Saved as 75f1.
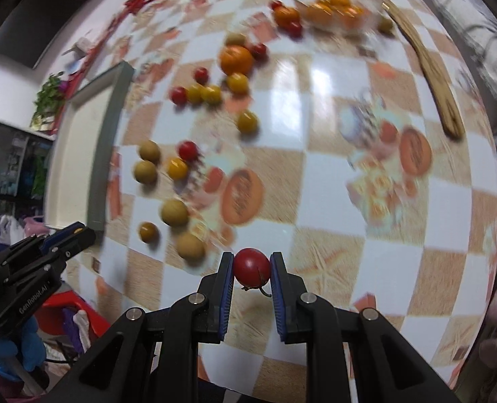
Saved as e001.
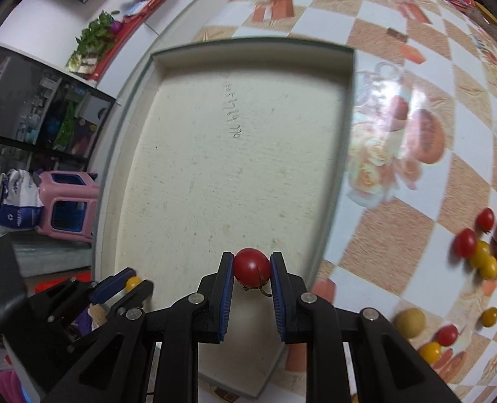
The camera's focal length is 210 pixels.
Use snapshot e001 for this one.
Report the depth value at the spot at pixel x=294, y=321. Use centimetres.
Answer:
6.5 cm
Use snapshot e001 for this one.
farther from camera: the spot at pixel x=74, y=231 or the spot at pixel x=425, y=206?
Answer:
the spot at pixel x=74, y=231
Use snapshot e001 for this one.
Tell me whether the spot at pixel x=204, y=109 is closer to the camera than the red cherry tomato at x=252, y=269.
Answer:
nope
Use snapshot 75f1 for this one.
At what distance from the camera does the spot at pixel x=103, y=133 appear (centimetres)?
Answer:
23.5 cm
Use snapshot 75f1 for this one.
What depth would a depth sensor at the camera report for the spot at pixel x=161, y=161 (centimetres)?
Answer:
22.5 cm
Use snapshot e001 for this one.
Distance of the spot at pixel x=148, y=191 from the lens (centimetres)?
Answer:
19.1 cm
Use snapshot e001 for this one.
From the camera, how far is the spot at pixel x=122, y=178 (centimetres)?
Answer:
19.4 cm
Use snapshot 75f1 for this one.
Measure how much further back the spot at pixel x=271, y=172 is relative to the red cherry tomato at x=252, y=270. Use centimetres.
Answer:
8.1 cm
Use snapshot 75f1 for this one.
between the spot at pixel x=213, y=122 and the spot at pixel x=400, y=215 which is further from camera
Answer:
the spot at pixel x=213, y=122
